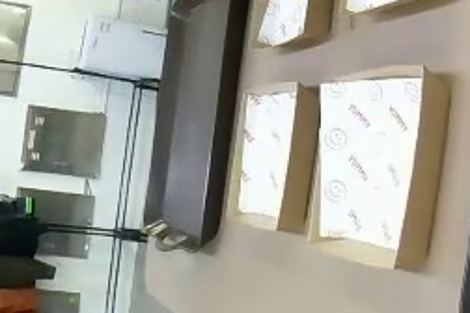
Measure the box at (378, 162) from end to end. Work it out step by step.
True size ~ 15.3 cm
Endpoints: (367, 264), (389, 69)
Apparent size = sqrt((389 - 367)**2 + (264 - 69)**2) = 196 px
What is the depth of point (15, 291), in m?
4.016
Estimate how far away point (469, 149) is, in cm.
43.1
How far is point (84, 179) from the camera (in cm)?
434.3
